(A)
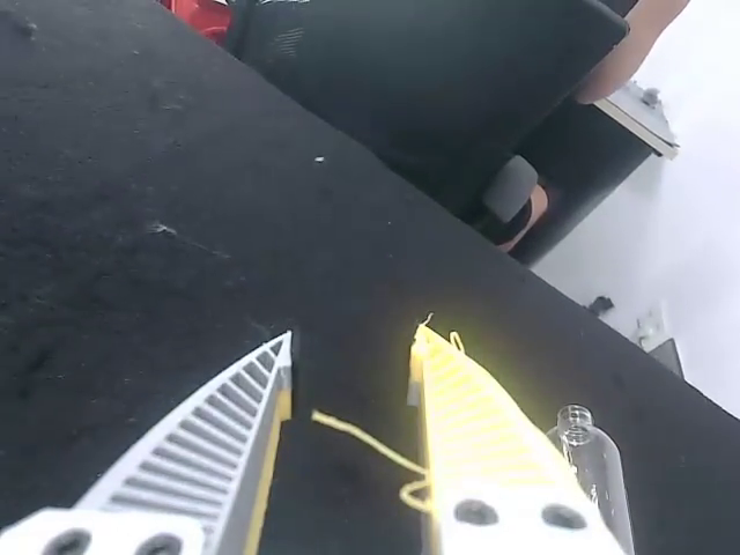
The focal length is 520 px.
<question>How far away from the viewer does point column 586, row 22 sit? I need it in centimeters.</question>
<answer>52.6 cm.</answer>
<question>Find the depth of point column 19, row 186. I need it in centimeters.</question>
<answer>25.3 cm.</answer>
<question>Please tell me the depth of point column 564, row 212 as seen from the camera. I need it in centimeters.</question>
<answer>170.4 cm.</answer>
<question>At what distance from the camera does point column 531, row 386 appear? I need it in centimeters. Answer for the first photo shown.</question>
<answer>34.0 cm.</answer>
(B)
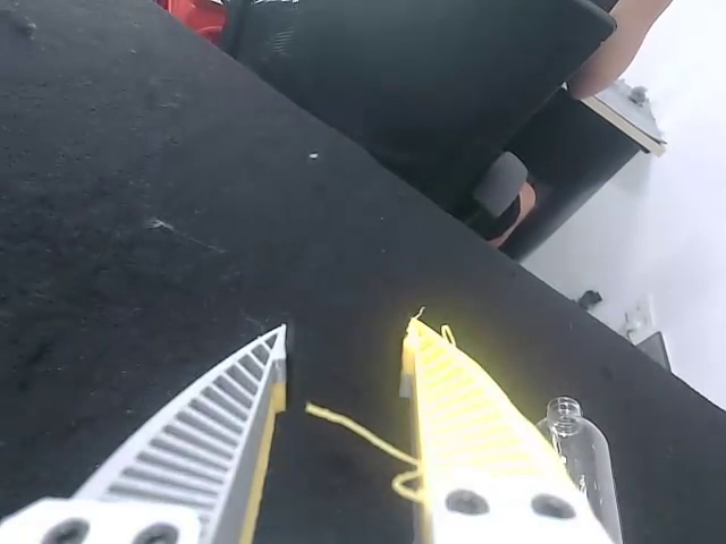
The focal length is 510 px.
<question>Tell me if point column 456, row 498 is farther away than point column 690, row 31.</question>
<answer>Nope.</answer>
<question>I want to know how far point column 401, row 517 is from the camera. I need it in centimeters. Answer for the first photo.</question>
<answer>23.2 cm.</answer>
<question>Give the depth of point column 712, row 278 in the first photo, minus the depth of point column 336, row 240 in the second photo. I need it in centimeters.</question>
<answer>106.1 cm.</answer>
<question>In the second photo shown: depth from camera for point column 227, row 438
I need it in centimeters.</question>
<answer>9.2 cm.</answer>
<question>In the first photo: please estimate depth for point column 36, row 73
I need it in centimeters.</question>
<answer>31.1 cm.</answer>
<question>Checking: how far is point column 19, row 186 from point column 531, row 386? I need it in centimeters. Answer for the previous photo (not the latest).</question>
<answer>31.0 cm.</answer>
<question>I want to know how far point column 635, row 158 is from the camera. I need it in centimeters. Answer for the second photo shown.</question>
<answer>157.6 cm.</answer>
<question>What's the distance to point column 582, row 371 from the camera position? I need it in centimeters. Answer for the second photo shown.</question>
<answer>38.2 cm.</answer>
